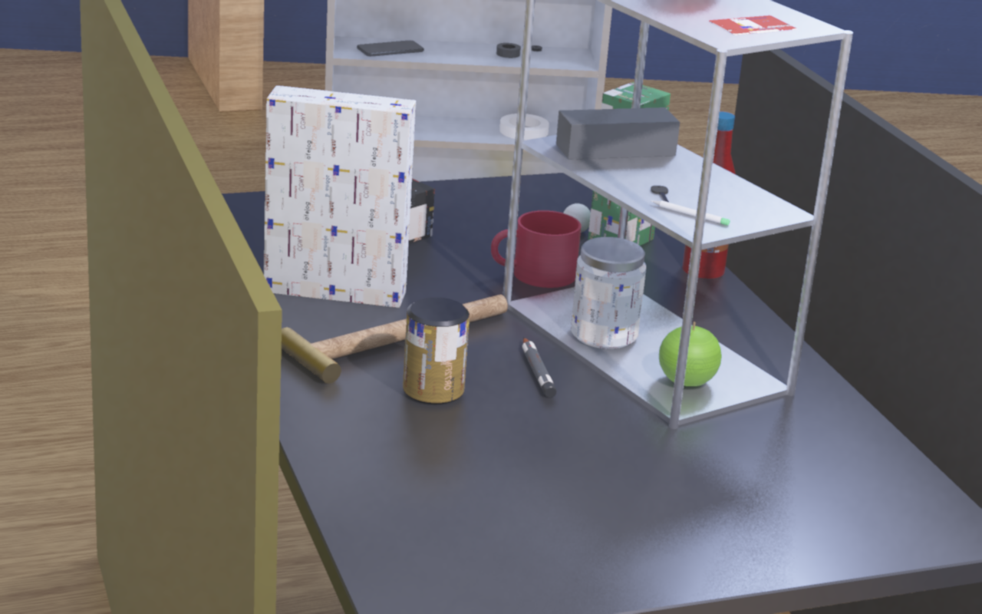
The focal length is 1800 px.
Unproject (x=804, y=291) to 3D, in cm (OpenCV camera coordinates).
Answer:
(37.7, -1.9, 216.3)

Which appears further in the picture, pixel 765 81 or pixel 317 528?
pixel 765 81

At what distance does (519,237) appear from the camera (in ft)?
8.071

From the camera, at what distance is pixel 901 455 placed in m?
2.108

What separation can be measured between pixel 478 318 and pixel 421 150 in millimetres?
2025

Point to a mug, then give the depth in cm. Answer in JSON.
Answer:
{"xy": [544, 249], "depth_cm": 243.7}

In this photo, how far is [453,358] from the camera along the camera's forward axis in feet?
6.946

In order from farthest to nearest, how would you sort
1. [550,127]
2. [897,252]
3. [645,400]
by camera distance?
[550,127] > [897,252] > [645,400]

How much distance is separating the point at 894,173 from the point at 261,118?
8.500 ft

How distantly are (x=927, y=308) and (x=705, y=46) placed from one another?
66.4cm

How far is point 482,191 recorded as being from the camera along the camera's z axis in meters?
2.761

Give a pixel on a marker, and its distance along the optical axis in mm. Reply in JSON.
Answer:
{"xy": [538, 368], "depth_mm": 2211}

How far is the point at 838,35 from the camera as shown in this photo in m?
2.023

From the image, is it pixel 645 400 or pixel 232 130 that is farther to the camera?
pixel 232 130

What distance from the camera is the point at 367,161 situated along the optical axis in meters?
2.289

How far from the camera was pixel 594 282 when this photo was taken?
2250 millimetres

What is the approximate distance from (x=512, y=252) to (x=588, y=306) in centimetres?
14.7

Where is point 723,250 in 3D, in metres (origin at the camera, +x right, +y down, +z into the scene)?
(0.325, -0.079, 2.516)

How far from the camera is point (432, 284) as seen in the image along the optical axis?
2445 millimetres
